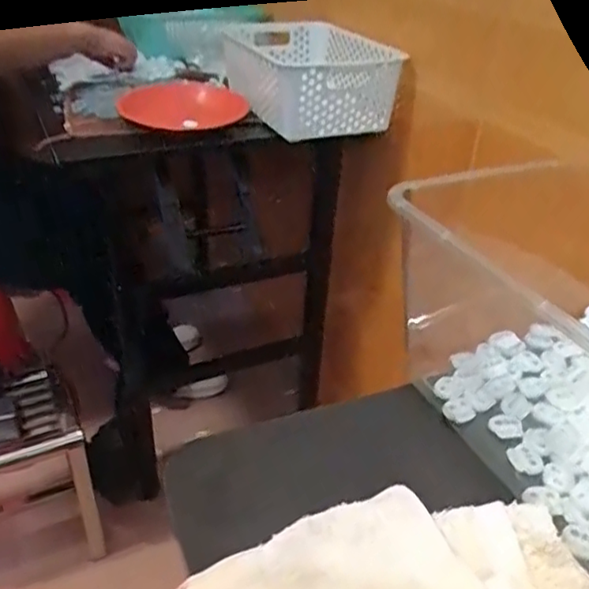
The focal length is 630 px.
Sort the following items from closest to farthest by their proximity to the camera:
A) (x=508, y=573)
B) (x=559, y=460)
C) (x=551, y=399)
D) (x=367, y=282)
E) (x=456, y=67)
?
(x=508, y=573), (x=559, y=460), (x=551, y=399), (x=456, y=67), (x=367, y=282)

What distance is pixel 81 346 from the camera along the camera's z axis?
118.6cm

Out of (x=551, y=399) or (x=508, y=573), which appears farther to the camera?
(x=551, y=399)

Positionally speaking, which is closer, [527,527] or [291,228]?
[527,527]

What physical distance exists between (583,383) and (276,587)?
0.897 ft

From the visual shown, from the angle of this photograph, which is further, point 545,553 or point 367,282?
point 367,282

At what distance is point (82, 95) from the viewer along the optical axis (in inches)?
46.94

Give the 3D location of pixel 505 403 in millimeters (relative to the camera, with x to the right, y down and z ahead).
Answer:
(149, 76, 440)

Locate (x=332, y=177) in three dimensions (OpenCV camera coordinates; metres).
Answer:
(0.065, -0.203, 1.082)

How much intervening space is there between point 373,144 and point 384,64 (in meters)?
0.13

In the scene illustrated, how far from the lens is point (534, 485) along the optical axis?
1.247 feet

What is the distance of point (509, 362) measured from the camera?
475 millimetres

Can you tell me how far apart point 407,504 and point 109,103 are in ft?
3.50

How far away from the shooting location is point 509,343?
1.603 ft

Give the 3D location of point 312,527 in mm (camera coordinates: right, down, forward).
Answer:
(9, 124, 332)

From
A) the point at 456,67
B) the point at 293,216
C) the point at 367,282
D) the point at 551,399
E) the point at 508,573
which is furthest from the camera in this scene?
the point at 367,282

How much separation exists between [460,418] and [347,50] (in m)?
0.87

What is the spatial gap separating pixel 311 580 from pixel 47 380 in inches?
38.66

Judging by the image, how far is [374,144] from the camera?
1.02m

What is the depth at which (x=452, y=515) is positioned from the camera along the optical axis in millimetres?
347

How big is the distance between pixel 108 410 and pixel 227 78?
2.285 feet

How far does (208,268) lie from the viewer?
1250 millimetres

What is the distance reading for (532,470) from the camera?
1.275 ft
